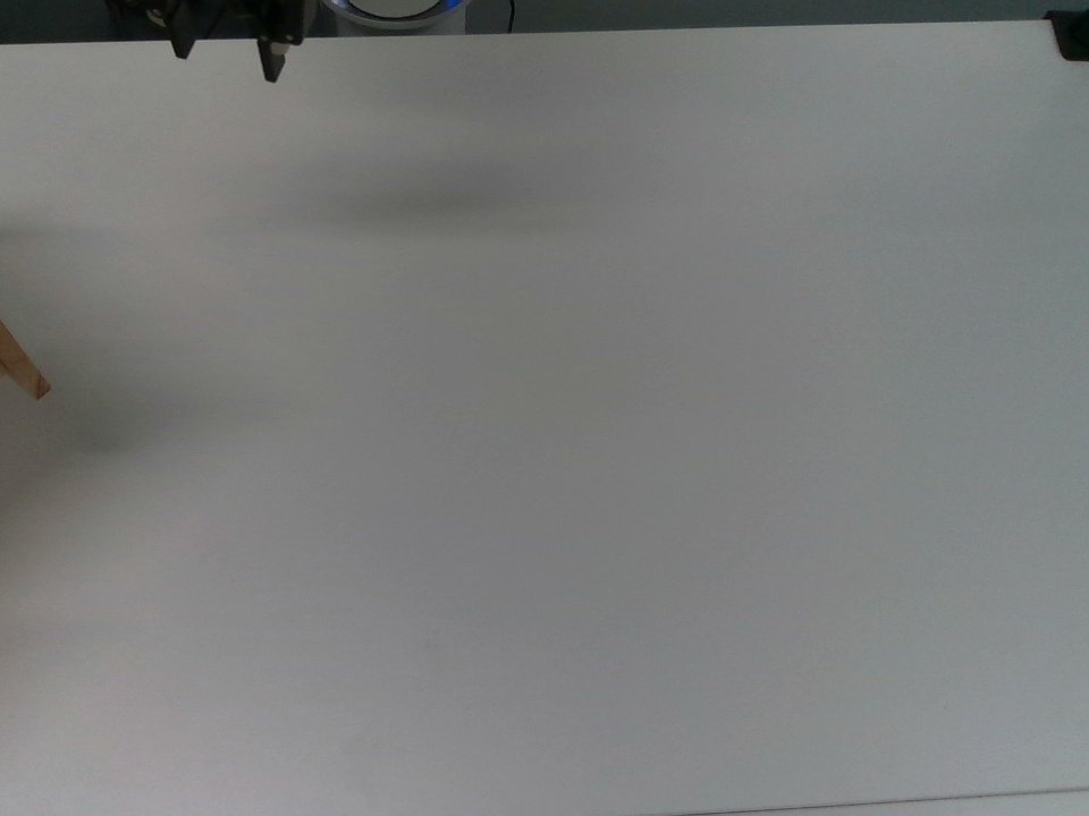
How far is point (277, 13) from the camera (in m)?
0.636
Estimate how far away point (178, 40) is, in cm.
66.9
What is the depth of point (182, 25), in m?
0.668
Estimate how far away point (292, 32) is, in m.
0.622
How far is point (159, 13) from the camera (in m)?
0.642
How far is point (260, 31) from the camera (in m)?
0.629
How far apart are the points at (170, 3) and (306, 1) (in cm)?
10.2
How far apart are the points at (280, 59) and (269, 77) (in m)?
0.018
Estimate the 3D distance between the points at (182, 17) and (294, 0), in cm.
11.1
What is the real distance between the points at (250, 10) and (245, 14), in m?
0.003
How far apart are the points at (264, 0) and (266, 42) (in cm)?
2.5
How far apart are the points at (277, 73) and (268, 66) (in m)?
0.011
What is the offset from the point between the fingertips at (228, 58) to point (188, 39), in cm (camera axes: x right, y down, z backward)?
-2.7, -1.3, 0.0
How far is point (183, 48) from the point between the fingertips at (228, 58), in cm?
3.0
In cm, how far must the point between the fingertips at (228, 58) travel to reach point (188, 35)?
3.0
